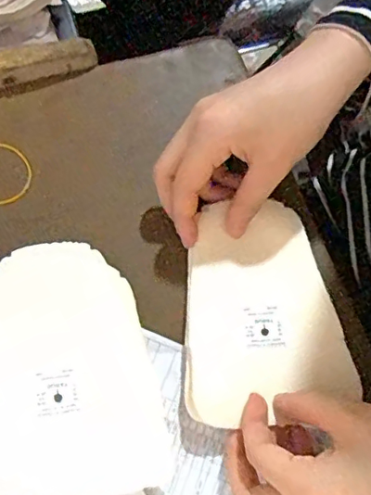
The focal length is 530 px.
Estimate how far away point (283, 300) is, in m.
0.332
